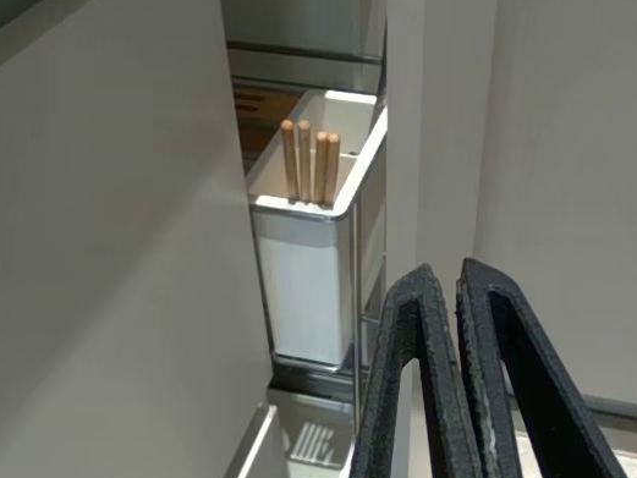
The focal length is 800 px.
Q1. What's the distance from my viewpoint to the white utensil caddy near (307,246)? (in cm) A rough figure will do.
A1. 55 centimetres from the camera.

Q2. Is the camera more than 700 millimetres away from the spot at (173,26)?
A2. No

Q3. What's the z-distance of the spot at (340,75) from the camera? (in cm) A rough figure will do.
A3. Somewhere near 73 centimetres.

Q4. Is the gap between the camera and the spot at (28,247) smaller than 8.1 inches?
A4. No

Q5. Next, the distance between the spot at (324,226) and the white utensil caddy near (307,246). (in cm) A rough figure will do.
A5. It comes to 2 centimetres.

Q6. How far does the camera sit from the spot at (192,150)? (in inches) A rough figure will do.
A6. Approximately 16 inches.

